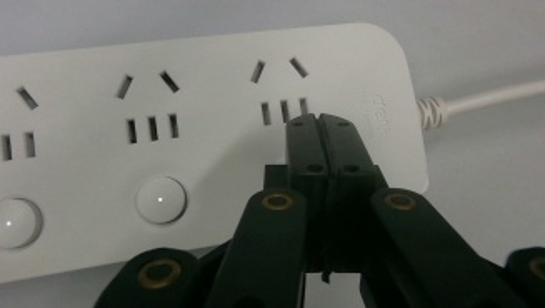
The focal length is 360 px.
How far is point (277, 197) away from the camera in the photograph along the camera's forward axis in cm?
7.5

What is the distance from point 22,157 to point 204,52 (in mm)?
63

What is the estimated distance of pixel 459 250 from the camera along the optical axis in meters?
0.060

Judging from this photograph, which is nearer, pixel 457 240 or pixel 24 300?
pixel 457 240

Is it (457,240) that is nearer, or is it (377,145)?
(457,240)

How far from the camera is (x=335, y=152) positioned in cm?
8.5

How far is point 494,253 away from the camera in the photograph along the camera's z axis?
0.492ft

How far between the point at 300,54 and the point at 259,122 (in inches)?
1.09

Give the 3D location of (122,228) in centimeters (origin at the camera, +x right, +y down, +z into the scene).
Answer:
(-4.5, 2.3, 11.0)

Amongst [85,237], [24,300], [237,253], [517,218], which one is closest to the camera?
[237,253]

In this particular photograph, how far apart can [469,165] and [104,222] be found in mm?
145

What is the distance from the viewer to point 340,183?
0.078m

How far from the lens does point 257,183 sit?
0.377ft

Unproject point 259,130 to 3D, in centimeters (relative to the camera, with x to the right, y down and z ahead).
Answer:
(-0.4, -0.7, 11.7)

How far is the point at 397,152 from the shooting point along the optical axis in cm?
12.0

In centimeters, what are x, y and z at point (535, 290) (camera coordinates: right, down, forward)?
(4.1, 2.1, 5.3)

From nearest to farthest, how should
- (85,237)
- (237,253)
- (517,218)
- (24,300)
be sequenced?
(237,253) → (85,237) → (24,300) → (517,218)

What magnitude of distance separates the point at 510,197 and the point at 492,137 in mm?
28

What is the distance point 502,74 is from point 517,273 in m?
0.137

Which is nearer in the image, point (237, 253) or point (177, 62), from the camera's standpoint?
point (237, 253)

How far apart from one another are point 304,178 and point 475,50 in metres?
0.133

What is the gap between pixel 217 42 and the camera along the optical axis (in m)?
0.120

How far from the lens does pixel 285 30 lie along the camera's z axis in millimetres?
123
